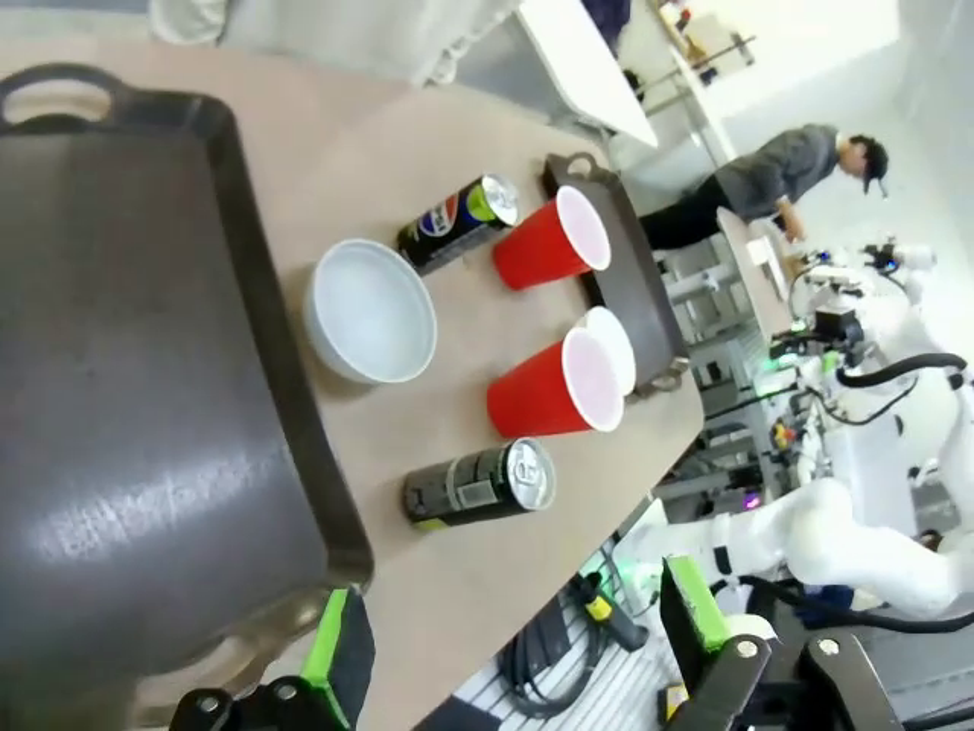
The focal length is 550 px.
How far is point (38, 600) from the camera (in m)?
0.22
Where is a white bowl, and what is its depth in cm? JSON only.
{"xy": [370, 316], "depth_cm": 46.0}
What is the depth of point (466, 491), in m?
0.40
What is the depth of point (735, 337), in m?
2.37
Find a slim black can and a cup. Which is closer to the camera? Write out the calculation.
Slim black can: at (506, 480), depth: about 37.9 cm
Cup: at (563, 239), depth: about 55.6 cm
Comparison: 37.9 < 55.6
Closer to the camera: slim black can
